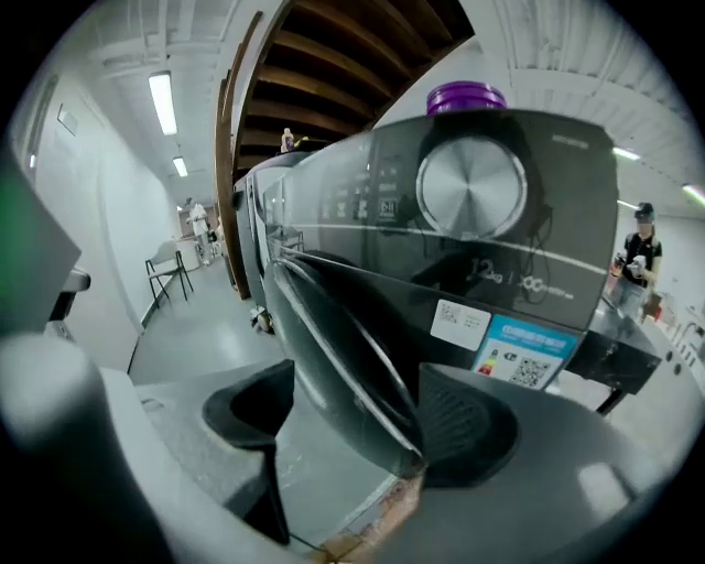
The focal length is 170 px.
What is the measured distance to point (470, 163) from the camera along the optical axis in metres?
0.068

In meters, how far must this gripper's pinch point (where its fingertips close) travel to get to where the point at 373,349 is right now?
0.040

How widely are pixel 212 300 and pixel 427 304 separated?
227.2 centimetres

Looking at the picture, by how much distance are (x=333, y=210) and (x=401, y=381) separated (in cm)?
18.1

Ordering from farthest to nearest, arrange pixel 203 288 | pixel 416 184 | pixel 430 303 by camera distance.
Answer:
pixel 203 288 → pixel 430 303 → pixel 416 184

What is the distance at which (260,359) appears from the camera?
35.27 inches

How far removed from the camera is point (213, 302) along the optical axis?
1559mm

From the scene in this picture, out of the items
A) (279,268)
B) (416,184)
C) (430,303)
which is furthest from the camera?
(279,268)

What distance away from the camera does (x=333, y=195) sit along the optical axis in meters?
0.166

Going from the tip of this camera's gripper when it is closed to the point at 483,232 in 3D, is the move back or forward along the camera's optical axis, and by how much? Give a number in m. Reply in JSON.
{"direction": "back", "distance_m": 0.030}

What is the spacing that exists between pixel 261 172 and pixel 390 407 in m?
0.886

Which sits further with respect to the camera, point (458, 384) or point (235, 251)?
point (235, 251)

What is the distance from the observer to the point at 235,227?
1.348 m

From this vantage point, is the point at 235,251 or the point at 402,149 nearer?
the point at 402,149

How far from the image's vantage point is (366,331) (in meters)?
0.143

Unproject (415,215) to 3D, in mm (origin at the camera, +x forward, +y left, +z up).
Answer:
(113, -45, 49)

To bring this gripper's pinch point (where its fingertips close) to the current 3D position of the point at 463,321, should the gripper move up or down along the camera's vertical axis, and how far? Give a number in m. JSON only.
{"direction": "up", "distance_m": 0.025}

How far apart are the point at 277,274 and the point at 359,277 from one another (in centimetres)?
12.9

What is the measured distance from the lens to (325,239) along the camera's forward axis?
193mm

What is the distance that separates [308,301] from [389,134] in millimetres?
186

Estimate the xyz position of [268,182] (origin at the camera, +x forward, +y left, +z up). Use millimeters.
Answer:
(605, 369, 431)

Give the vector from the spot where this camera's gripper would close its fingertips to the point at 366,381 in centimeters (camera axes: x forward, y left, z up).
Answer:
(4.6, -1.9, -4.6)

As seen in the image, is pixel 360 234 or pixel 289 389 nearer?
pixel 289 389

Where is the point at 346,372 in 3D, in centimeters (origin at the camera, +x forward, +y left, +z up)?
(16.0, 0.8, -9.3)

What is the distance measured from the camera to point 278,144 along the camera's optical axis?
1.163 metres

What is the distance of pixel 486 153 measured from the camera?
0.061 metres

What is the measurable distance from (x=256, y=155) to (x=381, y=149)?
1824 millimetres
